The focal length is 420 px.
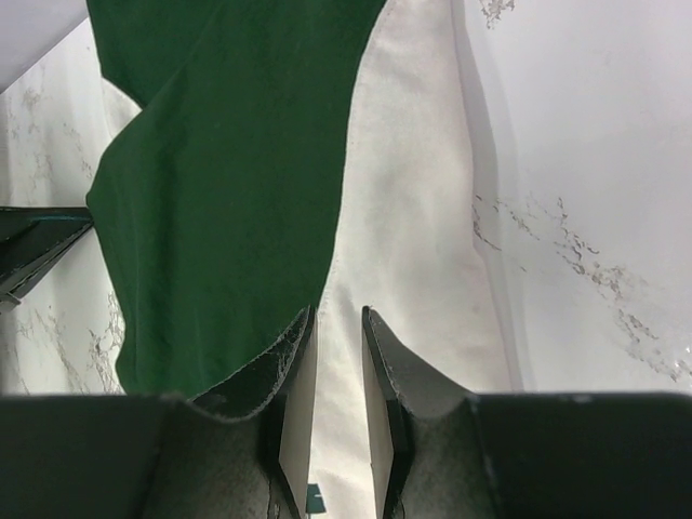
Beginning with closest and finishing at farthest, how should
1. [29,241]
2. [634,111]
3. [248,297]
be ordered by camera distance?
[634,111] → [248,297] → [29,241]

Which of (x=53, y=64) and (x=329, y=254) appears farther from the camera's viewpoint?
(x=53, y=64)

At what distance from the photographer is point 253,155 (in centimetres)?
22.5

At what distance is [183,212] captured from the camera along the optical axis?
25.7cm

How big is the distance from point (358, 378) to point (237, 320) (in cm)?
7.8

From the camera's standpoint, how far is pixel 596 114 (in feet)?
0.485

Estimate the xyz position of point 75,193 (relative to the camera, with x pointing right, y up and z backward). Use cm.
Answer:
(-22.7, 5.7, -35.3)

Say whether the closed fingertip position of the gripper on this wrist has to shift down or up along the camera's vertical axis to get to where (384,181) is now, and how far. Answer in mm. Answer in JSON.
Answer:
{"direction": "up", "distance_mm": 53}

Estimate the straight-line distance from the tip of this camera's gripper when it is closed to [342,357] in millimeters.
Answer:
60

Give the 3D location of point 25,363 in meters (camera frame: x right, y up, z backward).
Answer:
(-0.318, -0.103, -0.418)

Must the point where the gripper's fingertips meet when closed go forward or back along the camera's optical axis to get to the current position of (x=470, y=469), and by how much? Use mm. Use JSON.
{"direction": "back", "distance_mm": 106}

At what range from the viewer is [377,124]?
168 mm

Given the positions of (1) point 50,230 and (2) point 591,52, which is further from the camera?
(1) point 50,230

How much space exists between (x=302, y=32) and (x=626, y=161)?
0.487 ft

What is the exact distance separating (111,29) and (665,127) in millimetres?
317

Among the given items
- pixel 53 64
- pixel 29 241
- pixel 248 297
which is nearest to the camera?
pixel 248 297

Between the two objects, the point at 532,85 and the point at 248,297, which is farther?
the point at 248,297

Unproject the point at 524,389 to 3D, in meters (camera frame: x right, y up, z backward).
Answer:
(0.070, -0.050, -0.164)

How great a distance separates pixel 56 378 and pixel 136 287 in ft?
0.615

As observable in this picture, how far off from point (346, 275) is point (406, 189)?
0.050 metres

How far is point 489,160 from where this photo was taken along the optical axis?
169mm

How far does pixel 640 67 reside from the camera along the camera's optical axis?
0.461 ft

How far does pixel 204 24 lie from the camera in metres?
0.245

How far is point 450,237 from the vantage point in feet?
0.581

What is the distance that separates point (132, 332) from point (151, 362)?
0.097 ft

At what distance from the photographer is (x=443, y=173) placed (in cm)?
16.8

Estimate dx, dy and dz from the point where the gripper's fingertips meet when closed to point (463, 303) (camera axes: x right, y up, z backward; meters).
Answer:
(0.052, 0.003, -0.027)
